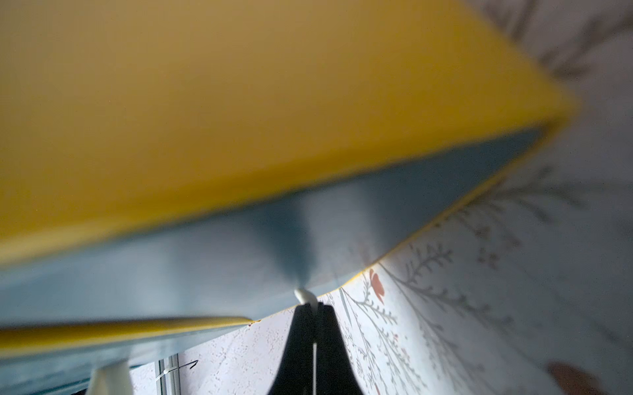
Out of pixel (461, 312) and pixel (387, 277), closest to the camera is pixel (461, 312).
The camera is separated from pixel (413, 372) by 0.099 meters.
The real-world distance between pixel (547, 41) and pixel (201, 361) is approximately 0.713 meters.
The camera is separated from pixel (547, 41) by 0.031 meters.
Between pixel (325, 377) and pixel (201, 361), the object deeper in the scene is pixel (201, 361).
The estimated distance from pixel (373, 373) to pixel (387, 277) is 0.112 meters.
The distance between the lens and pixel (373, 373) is 0.166 meters.
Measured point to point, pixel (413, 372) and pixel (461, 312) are 0.057 meters apart.
